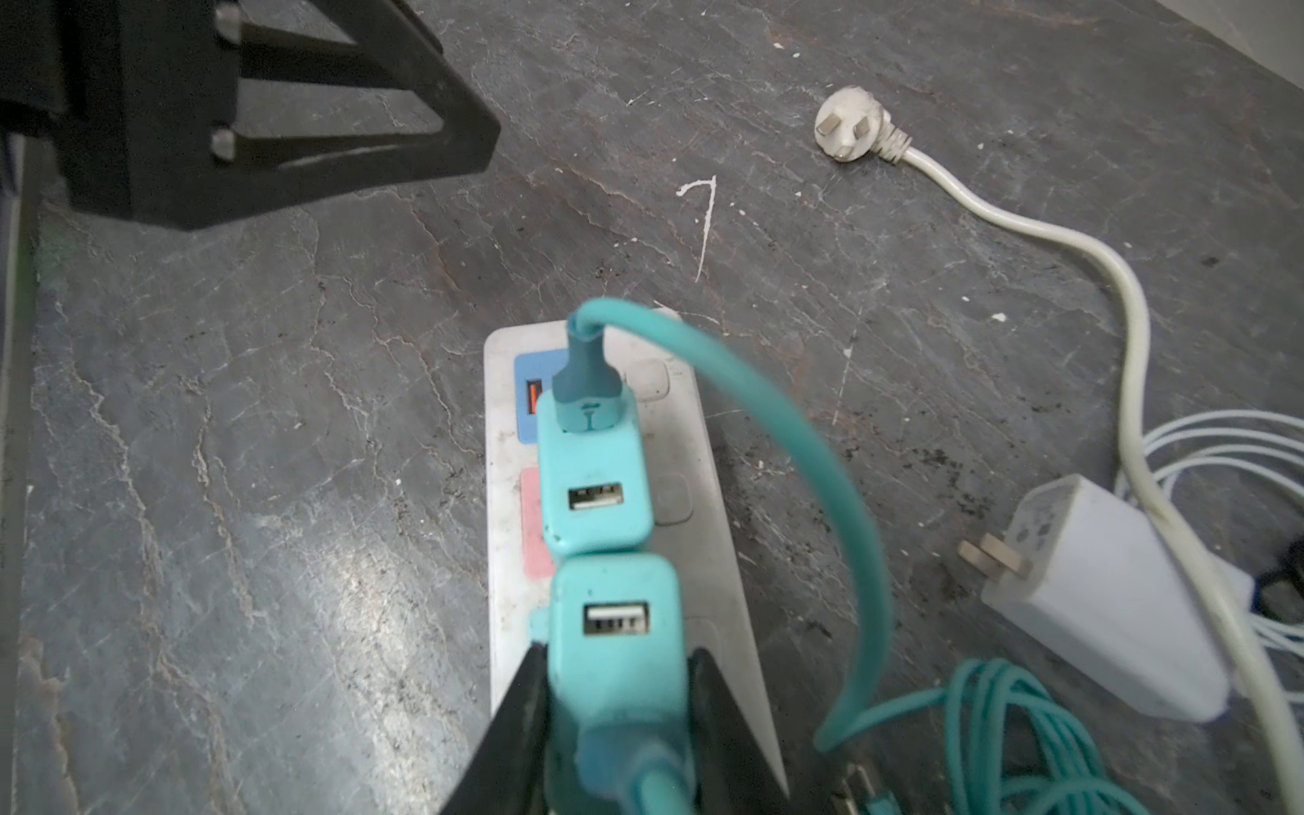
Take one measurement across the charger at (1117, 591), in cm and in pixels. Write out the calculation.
Real span ≈ 4.7 cm
Edge pixels: (1068, 661), (1157, 536)
Apparent span = sqrt((1157 - 1068)^2 + (661 - 536)^2) = 153 px
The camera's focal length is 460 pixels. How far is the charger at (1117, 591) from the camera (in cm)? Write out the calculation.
Distance from the camera = focal length * real span / apparent span = 460 * 4.7 / 153 = 14.1 cm
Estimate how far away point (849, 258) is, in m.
0.23
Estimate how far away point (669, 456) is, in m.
0.15
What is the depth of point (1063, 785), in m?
0.13
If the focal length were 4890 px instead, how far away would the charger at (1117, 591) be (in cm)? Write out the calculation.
Distance from the camera = focal length * real span / apparent span = 4890 * 4.7 / 153 = 150.2 cm
